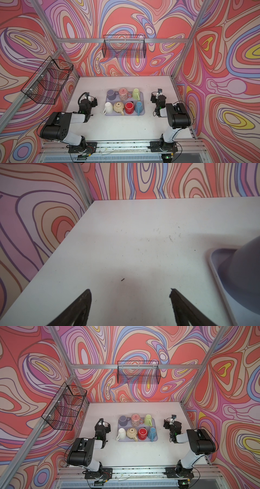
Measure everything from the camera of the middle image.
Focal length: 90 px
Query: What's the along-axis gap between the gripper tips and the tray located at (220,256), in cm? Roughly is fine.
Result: 9
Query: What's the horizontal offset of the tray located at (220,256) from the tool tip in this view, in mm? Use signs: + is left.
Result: -186
